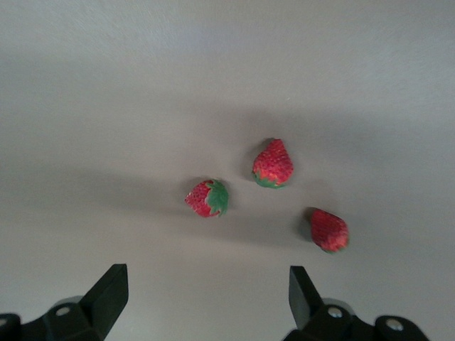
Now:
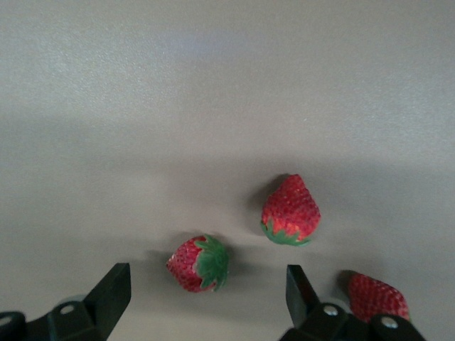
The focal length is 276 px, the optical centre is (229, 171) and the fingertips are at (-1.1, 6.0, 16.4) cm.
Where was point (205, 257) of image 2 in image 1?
[213, 194]
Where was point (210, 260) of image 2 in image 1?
[216, 196]
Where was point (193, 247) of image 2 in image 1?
[204, 187]
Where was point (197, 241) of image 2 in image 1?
[207, 183]
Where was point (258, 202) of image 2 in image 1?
[250, 157]
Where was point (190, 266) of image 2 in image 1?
[203, 199]
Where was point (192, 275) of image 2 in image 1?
[204, 205]
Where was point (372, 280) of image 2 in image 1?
[327, 214]
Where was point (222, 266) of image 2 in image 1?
[224, 200]
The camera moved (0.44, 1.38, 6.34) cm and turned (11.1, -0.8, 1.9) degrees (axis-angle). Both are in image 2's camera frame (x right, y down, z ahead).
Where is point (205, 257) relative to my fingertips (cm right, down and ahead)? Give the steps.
In image 1: (213, 194)
Lens distortion: small
Corrected for the turn = (213, 194) rotated by (-11.1, 0.8, -1.9) degrees = (218, 250)
Disparity in x = 218 - 205 = 13 px
Pixels from centre = 218 - 229 = -11 px
Depth = (focal length * move right - pixels from centre * move ahead) / disparity = (276 * 0.44 - (-11) * 6.34) / 13 = (121.44 - (-69.74)) / 13 = 191.18 / 13 = 14.7 cm
Right of the camera = (x - centre x) * depth / focal length = (205 - 229) * 14.7 / 276 = -1.3 cm
Down from the camera = (y - centre y) * depth / focal length = (257 - 171) * 14.7 / 276 = 4.6 cm
From the fingertips = (right, down, depth) - fingertips = (-1.3, 4.6, 14.7) - (-1.1, 6.0, 16.4) = (-0.2, -1.4, -1.7) cm
Would closing now pinch that exact spot? maybe
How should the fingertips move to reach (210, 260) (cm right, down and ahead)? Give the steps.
In image 1: (216, 196)
Lens distortion: small
Corrected for the turn = (216, 196) rotated by (-11.1, 0.8, -1.9) degrees = (221, 252)
Disparity in x = 221 - 210 = 11 px
Pixels from centre = 221 - 229 = -8 px
Depth = (focal length * move right - pixels from centre * move ahead) / disparity = (276 * 0.44 - (-8) * 6.34) / 11 = (121.44 - (-50.72)) / 11 = 172.16 / 11 = 15.7 cm
Right of the camera = (x - centre x) * depth / focal length = (210 - 229) * 15.7 / 276 = -1.1 cm
Down from the camera = (y - centre y) * depth / focal length = (260 - 171) * 15.7 / 276 = 5.1 cm
From the fingertips = (right, down, depth) - fingertips = (-1.1, 5.1, 15.7) - (-1.1, 6.0, 16.4) = (0.0, -0.9, -0.7) cm
Would closing now pinch that exact spot? maybe
